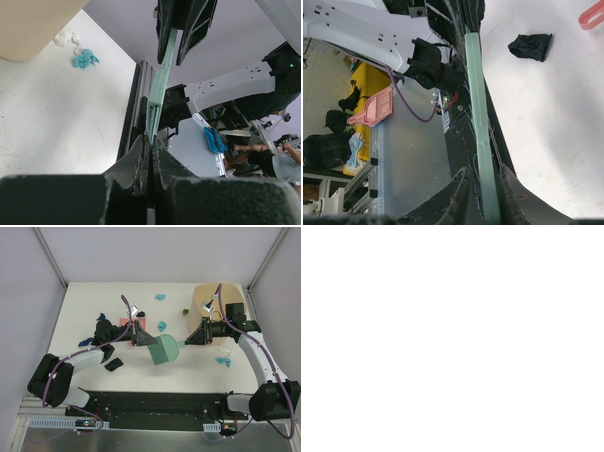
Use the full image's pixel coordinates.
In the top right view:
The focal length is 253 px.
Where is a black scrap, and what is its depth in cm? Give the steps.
Pixel: (530, 47)
Edges: (513, 42), (549, 48)
Apparent size = √((549 − 513)² + (48 − 42)²) = 36 px
Physical size ≈ 6.9 cm
Depth = focal length × physical size ÷ apparent size = 253 × 6.9 ÷ 36 = 48.5 cm
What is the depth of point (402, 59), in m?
0.507
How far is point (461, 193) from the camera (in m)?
0.100
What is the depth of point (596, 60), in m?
0.383
